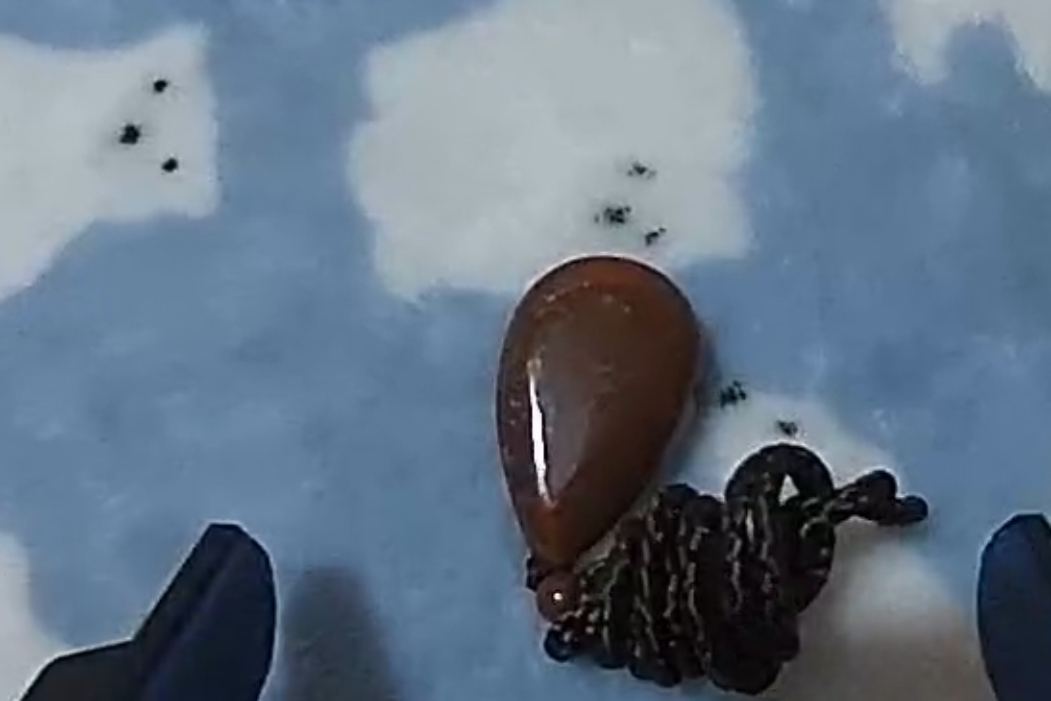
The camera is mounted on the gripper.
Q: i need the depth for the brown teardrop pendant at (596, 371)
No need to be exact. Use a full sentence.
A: Seen from the camera, the brown teardrop pendant at (596, 371) lies at a depth of 0.14 meters.
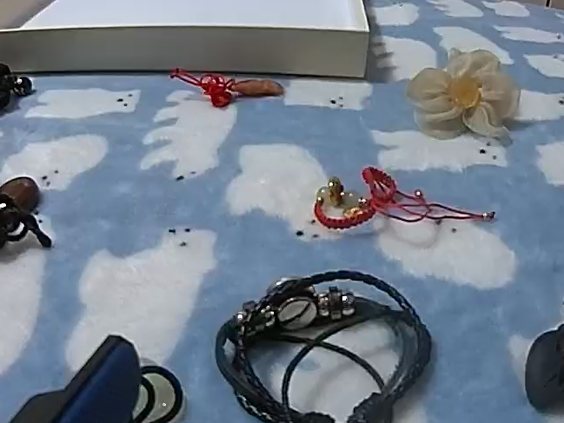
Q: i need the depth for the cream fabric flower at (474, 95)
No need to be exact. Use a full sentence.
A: Seen from the camera, the cream fabric flower at (474, 95) lies at a depth of 0.31 meters.
